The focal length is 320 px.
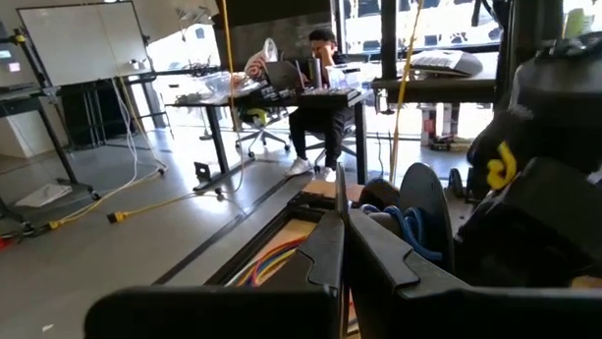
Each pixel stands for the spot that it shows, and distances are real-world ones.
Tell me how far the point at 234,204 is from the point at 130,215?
2.836ft

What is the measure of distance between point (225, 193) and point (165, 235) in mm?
704

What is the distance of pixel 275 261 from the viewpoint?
54.6cm

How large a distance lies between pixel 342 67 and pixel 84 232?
231.7 centimetres

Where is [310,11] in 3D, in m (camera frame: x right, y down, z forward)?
(0.106, -1.663, 3.348)

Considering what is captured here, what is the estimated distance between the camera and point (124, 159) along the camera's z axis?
4.03 meters

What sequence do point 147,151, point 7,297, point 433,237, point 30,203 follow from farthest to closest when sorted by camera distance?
1. point 147,151
2. point 30,203
3. point 7,297
4. point 433,237

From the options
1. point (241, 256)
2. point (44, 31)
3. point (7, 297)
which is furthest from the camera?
point (44, 31)

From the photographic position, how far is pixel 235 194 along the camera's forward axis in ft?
9.29

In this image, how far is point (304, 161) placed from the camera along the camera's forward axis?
3.17 m

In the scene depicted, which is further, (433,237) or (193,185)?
(193,185)

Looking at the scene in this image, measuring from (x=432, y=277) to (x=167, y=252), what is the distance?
2294 mm

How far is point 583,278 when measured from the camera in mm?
435

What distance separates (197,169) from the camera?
3.30 metres

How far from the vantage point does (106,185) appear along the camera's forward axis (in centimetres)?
330.5

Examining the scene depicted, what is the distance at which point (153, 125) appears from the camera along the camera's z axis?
4827 mm

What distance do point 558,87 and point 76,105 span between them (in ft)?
15.85

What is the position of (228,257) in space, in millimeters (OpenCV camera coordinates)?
(-452, 552, 1983)

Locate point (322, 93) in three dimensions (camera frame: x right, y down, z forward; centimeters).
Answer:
(14.0, -48.4, 204.3)

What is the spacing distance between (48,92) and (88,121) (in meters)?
1.53

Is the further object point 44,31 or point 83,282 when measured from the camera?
point 44,31

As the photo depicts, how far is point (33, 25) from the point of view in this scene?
336.5cm
